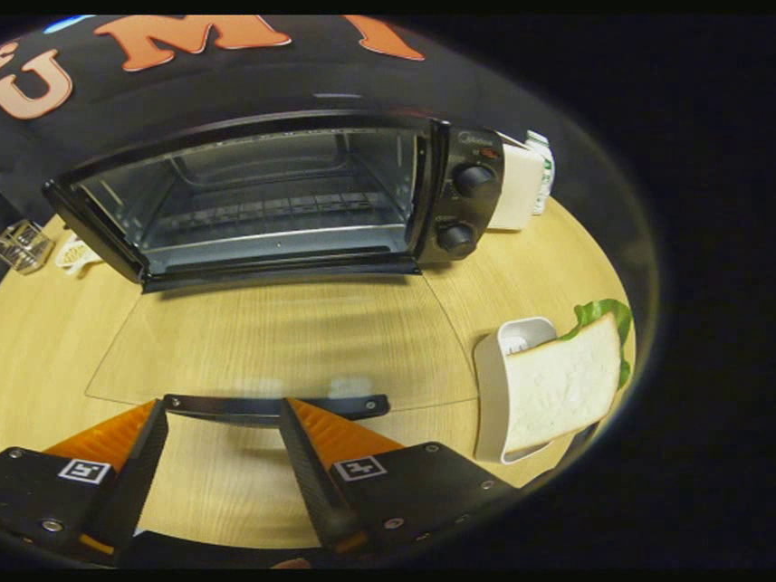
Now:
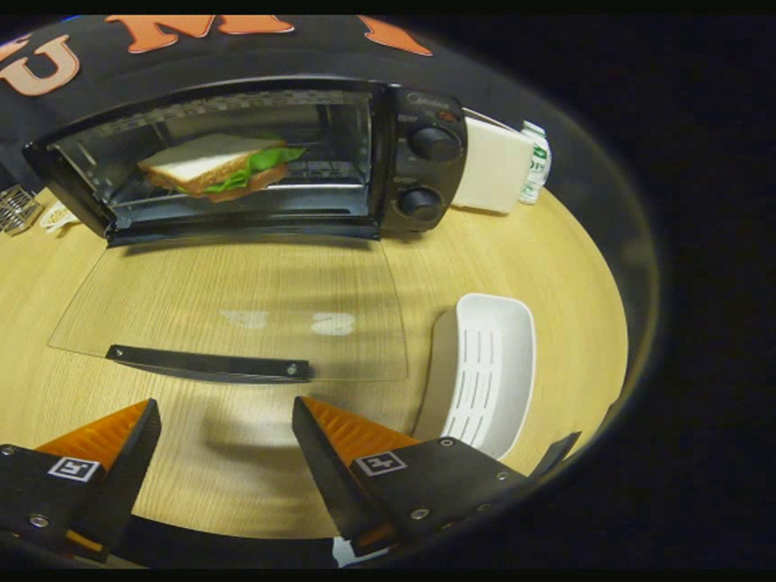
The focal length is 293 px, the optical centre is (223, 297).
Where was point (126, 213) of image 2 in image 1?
[159, 257]
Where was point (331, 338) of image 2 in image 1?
[385, 373]
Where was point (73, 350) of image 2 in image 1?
[122, 401]
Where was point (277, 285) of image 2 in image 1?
[327, 326]
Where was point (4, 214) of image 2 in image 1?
[14, 253]
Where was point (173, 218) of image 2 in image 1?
[211, 262]
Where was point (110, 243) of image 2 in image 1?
[145, 289]
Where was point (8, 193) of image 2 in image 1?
[15, 228]
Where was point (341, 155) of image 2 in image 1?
[370, 184]
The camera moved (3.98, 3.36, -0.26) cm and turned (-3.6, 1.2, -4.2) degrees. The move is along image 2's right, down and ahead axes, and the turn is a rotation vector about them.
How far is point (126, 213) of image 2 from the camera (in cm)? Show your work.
Match in image 1: (159, 257)
Lens distortion: too large to triangulate
Depth by eye: about 31.8 cm
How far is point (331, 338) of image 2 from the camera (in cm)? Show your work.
Match in image 1: (385, 373)
Lens distortion: too large to triangulate
Depth by eye: about 22.8 cm
